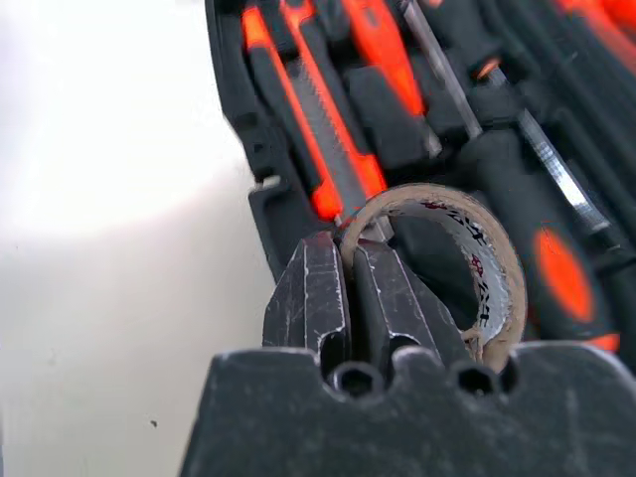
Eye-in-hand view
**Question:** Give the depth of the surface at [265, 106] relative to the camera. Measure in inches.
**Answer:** 6.8 in.

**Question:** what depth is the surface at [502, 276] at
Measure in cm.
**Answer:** 9.0 cm.

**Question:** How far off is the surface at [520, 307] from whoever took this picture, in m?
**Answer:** 0.089 m.

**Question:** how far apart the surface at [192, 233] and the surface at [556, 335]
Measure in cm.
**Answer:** 14.4 cm.

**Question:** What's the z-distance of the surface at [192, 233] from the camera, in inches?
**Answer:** 6.7 in.

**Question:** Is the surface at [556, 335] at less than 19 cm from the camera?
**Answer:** Yes.

